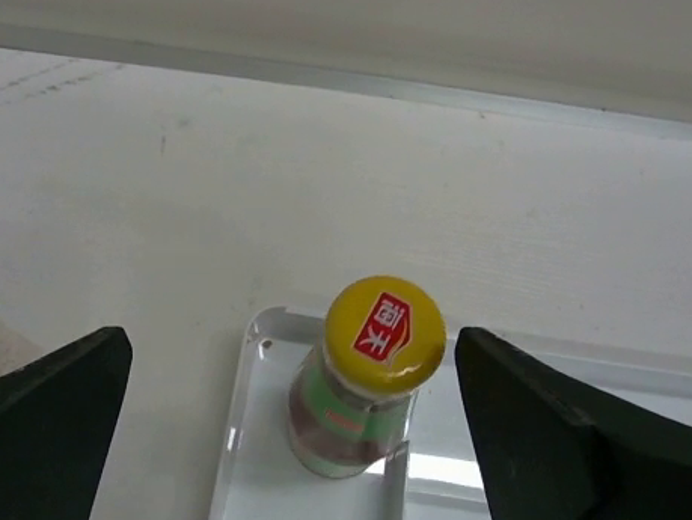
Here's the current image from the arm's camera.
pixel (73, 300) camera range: 34.9 centimetres
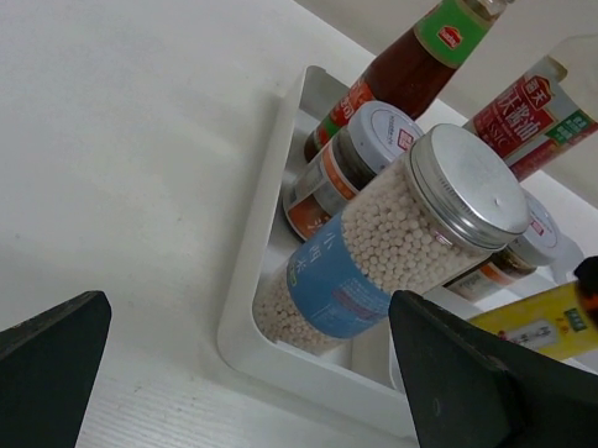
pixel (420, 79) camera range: 33.0 centimetres
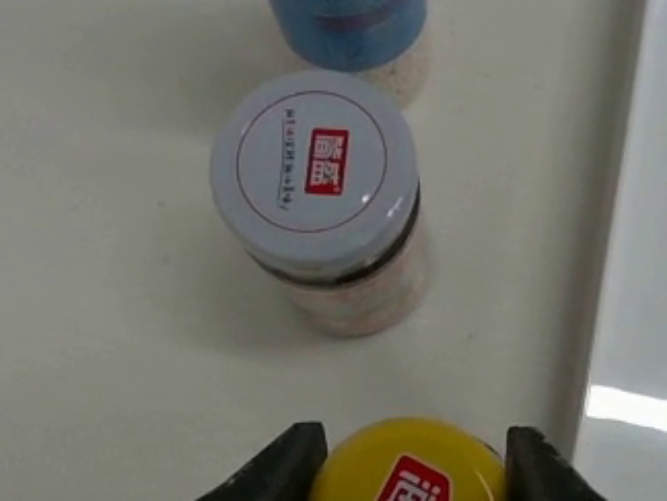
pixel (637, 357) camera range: 29.9 centimetres
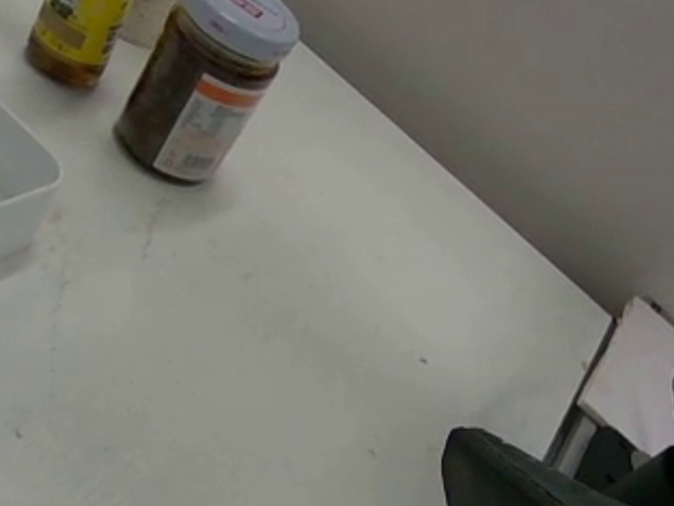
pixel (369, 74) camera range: 72.7 centimetres
